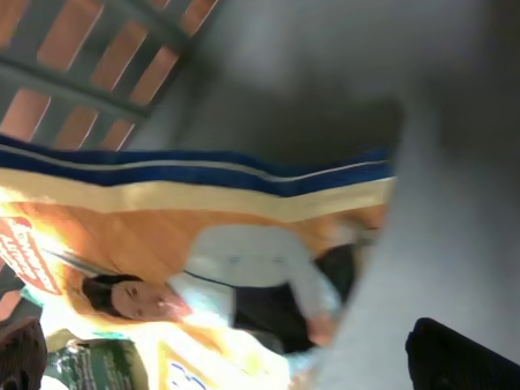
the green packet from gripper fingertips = 6.7 centimeters
